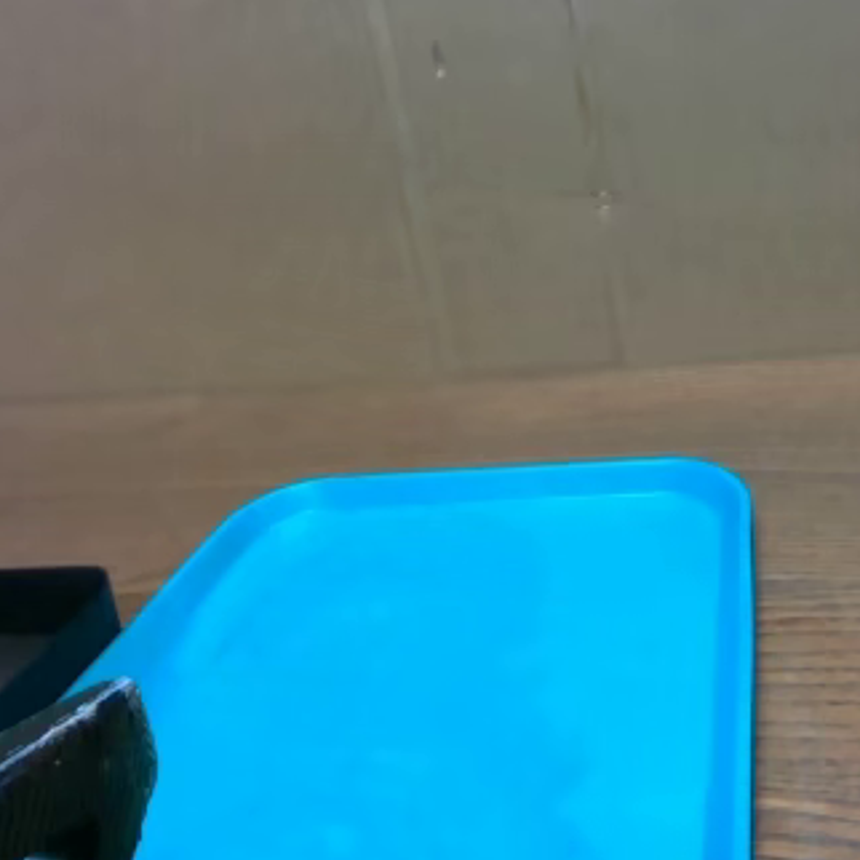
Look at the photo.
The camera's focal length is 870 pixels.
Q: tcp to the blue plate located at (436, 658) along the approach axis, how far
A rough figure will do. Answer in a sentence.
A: The along-axis distance from the fingertips to the blue plate located at (436, 658) works out to 23 cm.
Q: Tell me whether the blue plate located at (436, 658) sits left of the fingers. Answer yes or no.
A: Yes
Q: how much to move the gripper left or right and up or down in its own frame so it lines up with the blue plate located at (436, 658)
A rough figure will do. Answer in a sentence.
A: Aligning the claw with the blue plate located at (436, 658) in the gripper's frame takes 6 cm to the left and 19 cm down.
